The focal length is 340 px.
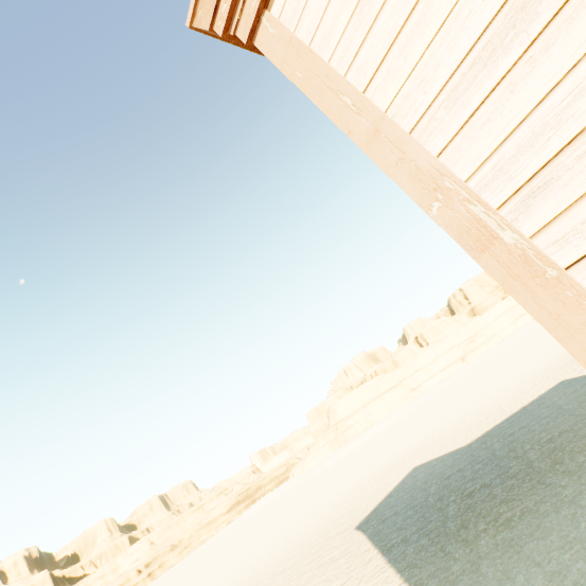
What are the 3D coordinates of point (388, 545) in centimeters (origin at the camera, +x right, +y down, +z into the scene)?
(375, 996, 1385)

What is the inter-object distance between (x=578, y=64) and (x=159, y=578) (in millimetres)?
94048

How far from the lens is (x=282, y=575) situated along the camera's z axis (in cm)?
1878

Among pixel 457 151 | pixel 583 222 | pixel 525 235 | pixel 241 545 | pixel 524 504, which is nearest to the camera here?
pixel 583 222

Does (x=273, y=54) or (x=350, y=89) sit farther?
(x=273, y=54)

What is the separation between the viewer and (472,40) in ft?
4.13

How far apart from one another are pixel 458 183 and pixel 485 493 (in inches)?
596

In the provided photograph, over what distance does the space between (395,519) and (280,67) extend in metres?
18.9

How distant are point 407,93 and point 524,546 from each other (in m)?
11.4

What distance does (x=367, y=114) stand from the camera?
1.58m

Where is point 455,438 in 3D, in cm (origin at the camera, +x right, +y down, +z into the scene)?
(1087, 972, 2353)

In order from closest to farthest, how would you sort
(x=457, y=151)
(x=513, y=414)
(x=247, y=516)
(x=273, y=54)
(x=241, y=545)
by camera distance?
(x=457, y=151) → (x=273, y=54) → (x=513, y=414) → (x=241, y=545) → (x=247, y=516)

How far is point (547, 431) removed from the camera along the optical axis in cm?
1459

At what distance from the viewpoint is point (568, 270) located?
1.19 meters

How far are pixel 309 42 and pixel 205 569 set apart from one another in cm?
5143

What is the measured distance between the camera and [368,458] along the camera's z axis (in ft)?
135

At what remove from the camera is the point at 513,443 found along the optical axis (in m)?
15.8

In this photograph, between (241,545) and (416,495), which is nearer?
(416,495)

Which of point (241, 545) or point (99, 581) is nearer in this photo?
point (241, 545)

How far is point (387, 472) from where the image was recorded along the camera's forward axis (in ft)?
88.6

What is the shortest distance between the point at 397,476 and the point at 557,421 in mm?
11803

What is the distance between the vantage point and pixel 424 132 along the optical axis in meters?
1.44

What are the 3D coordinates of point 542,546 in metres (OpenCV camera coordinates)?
(5.81, 5.90, 8.31)
